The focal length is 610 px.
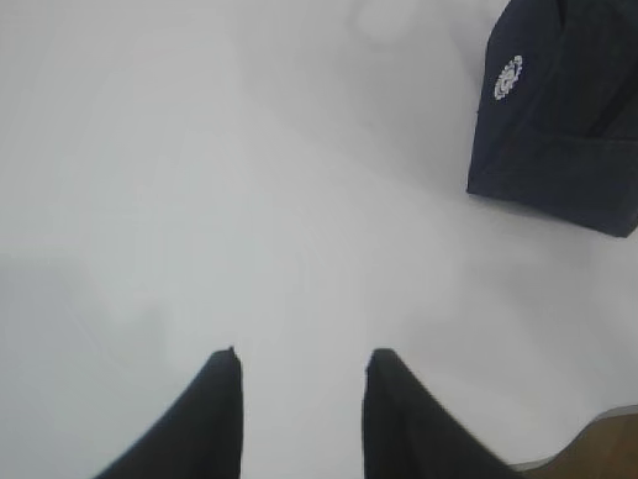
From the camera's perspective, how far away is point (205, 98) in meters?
0.391

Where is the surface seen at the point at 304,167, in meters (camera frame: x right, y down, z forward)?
(-0.009, -0.042, 0.352)

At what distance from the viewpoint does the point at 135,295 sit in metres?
0.307

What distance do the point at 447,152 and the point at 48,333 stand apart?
23.6cm

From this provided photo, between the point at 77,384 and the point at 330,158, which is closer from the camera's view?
the point at 77,384

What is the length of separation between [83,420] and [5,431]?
0.114 ft

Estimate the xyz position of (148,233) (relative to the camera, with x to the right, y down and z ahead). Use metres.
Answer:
(-0.093, -0.003, 0.329)

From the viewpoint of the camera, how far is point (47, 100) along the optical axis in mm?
401

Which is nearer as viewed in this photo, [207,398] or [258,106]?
[207,398]

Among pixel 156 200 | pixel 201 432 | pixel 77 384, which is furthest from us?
pixel 156 200

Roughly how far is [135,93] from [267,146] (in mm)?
106

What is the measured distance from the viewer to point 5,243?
1.088 feet

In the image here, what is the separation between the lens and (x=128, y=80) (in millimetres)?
407

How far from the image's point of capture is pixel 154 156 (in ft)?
1.193

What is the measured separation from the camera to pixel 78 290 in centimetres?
31.1

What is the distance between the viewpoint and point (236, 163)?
35.6 centimetres

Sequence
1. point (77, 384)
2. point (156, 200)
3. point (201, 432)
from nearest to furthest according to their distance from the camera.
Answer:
point (201, 432)
point (77, 384)
point (156, 200)

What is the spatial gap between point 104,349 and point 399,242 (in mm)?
156

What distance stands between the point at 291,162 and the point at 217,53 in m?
0.118

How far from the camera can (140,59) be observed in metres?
0.419

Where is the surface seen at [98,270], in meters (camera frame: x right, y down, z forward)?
(-0.117, 0.017, 0.317)

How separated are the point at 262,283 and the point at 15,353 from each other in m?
0.124

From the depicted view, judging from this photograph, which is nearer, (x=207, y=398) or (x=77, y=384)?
(x=207, y=398)
